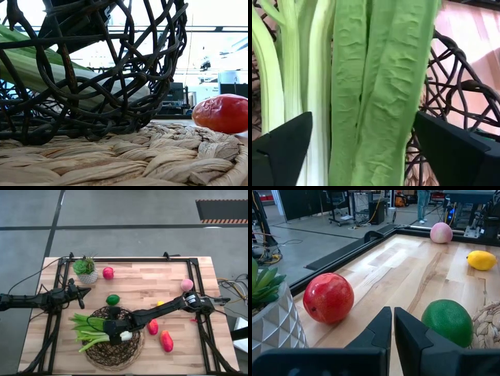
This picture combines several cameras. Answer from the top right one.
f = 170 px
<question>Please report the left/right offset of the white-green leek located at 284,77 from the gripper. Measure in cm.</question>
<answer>6.0 cm to the left.</answer>
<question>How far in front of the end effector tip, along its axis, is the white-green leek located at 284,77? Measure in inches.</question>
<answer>0.9 in.</answer>
